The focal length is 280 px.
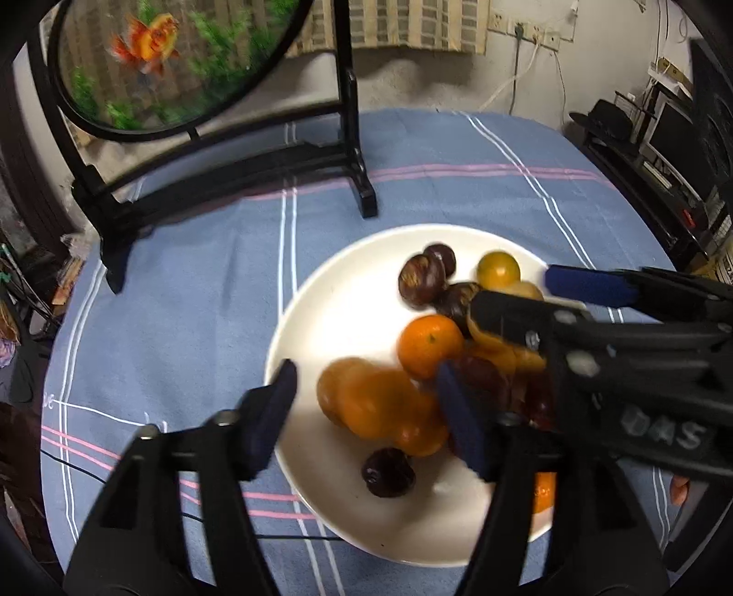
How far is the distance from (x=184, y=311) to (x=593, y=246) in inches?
17.40

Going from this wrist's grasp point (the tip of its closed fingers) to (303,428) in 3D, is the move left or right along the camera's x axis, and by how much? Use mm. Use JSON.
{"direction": "left", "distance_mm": 39}

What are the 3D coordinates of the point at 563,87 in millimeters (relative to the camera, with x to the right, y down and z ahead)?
(793, -818, 691)

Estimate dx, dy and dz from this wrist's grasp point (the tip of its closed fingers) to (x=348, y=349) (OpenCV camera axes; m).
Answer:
(-0.012, 0.008, 0.070)

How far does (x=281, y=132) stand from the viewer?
15.91 inches

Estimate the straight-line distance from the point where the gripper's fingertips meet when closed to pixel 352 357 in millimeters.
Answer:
43

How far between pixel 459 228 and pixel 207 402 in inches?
10.04

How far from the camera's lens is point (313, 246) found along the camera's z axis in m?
0.272

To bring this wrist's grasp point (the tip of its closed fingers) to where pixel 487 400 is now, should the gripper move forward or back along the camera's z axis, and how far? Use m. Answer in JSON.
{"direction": "back", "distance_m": 0.046}

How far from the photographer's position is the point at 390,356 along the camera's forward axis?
19.9 cm

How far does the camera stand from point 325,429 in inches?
6.55

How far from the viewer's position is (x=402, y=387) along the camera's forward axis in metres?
0.145

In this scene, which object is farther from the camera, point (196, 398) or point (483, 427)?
point (196, 398)

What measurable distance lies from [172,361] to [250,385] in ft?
0.279

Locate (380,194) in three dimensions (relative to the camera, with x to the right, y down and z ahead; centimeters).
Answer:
(1.6, -11.0, 30.9)

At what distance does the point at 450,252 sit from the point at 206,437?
20.6 centimetres

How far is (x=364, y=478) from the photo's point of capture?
137mm

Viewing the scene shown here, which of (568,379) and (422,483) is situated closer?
(568,379)

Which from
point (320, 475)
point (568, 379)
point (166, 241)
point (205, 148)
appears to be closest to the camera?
point (568, 379)

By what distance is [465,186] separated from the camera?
0.300 metres

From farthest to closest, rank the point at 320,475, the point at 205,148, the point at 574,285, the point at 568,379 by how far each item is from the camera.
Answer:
the point at 205,148
the point at 320,475
the point at 574,285
the point at 568,379

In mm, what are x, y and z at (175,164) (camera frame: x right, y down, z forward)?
(-348, -230, 389)

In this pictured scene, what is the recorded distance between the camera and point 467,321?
0.178 meters

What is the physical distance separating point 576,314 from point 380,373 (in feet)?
0.341

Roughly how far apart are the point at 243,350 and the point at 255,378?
2.7 cm

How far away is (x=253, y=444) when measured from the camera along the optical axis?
6.7 cm

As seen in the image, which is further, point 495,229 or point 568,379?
point 495,229
